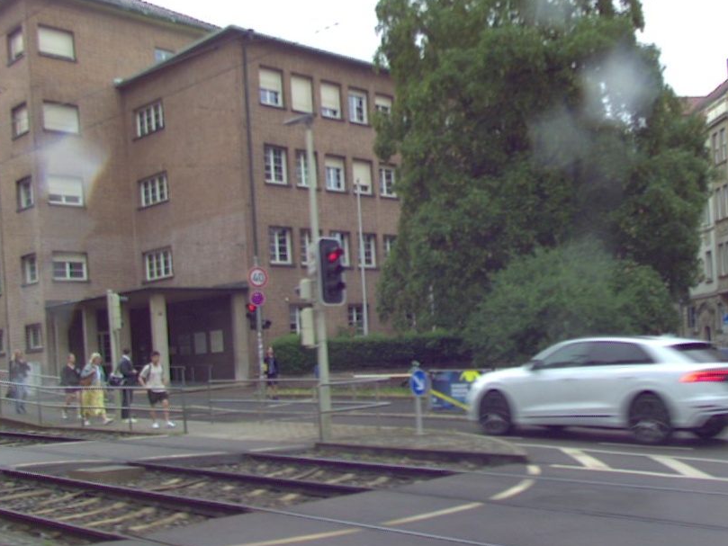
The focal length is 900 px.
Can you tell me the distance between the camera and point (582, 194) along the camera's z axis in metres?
25.4

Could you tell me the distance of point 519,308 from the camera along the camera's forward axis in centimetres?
2165

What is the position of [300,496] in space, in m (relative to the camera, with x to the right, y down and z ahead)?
(-0.73, 2.49, 10.13)

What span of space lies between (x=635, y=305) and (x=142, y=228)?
27551mm

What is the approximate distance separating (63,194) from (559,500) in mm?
37991

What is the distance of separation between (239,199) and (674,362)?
89.5 feet

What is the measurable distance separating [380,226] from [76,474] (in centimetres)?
3141

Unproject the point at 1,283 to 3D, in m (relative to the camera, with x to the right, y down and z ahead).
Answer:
(-17.38, 0.60, 44.20)

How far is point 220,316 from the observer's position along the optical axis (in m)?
39.0

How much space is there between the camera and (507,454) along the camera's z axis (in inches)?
444

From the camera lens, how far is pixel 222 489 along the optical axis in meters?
10.8

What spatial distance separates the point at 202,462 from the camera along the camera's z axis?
1361 cm

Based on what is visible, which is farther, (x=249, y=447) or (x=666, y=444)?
(x=249, y=447)

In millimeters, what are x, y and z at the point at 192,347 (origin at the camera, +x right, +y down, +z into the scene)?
(-7685, 3294, 40639)

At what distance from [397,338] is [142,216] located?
15.7 metres

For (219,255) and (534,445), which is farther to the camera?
(219,255)

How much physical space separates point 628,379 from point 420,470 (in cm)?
393

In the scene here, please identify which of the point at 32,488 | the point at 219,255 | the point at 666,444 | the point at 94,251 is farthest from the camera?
the point at 94,251

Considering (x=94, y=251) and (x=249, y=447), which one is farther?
(x=94, y=251)

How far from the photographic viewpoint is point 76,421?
72.8 feet

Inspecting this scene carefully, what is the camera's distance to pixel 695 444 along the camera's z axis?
12.3 meters

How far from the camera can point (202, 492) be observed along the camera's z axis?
10839 millimetres

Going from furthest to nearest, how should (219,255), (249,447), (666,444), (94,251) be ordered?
(94,251)
(219,255)
(249,447)
(666,444)
